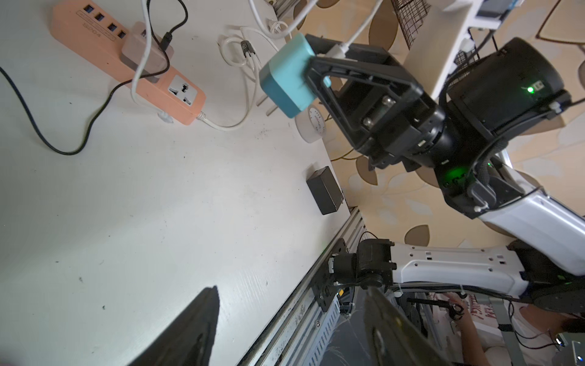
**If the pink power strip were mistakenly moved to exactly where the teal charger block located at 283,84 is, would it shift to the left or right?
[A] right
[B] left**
A

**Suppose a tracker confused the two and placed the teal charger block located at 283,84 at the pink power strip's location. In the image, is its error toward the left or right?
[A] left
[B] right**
A

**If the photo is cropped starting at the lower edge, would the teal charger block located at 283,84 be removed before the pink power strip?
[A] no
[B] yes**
B

